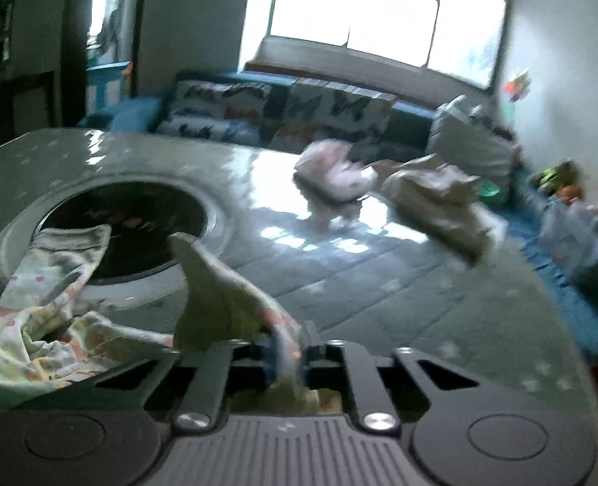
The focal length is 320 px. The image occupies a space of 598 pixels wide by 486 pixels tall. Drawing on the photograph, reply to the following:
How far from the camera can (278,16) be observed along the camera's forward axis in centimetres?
223.1

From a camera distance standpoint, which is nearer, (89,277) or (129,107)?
(89,277)

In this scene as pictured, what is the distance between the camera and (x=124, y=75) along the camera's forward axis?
3.009 meters

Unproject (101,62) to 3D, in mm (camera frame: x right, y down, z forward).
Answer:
(-2432, -2287, 2921)

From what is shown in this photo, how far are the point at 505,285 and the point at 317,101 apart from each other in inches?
63.79

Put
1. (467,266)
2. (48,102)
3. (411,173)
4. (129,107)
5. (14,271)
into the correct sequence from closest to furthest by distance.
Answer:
(14,271)
(467,266)
(411,173)
(129,107)
(48,102)

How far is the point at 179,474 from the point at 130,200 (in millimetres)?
427

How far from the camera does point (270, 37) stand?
7.349ft

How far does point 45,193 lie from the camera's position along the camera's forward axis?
36.8 centimetres

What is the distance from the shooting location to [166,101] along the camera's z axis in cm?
176.6

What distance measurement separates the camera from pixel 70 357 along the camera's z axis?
6.27 inches

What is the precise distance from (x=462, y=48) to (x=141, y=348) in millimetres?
3103

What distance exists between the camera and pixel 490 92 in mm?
2251

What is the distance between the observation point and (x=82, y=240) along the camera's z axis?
0.297 meters

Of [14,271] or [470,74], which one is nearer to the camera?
[14,271]

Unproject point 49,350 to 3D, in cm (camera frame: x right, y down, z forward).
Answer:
(-16.6, 7.1, 15.4)

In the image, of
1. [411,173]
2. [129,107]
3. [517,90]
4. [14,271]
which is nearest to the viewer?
[14,271]

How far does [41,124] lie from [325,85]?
2544 mm

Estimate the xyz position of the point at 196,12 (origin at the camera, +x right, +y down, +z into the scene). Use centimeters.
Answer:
(-66.4, -155.1, 163.2)

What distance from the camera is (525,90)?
62.06 inches

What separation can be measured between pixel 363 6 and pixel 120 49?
10.316 feet

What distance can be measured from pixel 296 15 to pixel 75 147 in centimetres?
246.1

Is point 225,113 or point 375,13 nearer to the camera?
point 225,113
